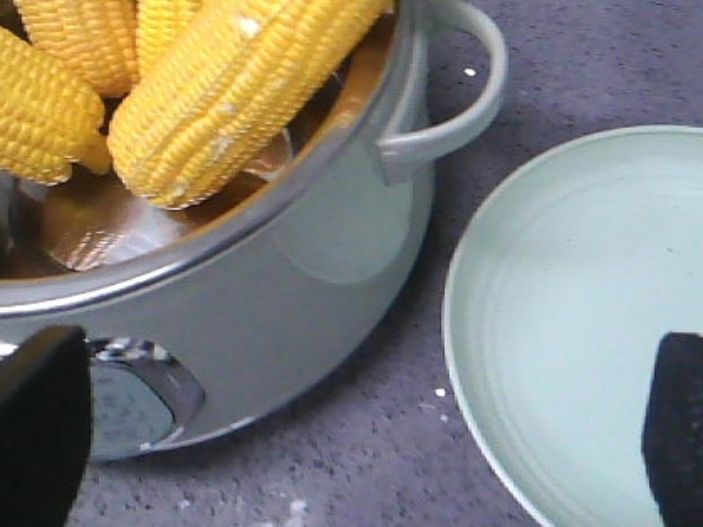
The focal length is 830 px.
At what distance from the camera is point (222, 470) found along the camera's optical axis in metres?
0.350

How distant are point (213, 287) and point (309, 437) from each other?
121 mm

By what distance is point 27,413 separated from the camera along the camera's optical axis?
3.79 inches

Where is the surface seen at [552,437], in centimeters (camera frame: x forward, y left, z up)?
(32.9, -7.8, -6.7)

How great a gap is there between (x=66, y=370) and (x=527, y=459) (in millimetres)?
241

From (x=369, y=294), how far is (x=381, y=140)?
71 millimetres

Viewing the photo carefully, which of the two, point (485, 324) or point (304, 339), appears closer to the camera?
point (304, 339)

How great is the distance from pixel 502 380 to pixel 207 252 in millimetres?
149

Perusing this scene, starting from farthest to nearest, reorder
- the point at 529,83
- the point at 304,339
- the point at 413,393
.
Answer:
the point at 529,83
the point at 413,393
the point at 304,339

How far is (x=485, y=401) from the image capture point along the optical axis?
32.8cm

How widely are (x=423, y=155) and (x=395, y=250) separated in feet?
0.190

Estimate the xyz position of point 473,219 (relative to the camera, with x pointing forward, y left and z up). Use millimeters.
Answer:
(361, -54, 19)

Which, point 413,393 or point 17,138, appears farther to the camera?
point 413,393

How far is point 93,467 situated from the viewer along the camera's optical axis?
117 mm

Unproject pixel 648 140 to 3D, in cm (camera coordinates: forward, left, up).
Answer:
(37.6, -13.7, 5.7)

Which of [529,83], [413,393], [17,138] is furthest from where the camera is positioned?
[529,83]

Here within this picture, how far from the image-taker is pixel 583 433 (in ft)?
1.081

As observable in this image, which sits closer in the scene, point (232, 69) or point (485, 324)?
point (232, 69)

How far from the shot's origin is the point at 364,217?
0.287 metres

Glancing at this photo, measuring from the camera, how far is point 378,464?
1.125ft

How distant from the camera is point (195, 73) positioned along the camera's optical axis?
0.952 feet

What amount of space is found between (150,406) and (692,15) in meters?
0.355

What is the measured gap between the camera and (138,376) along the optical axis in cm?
26.5
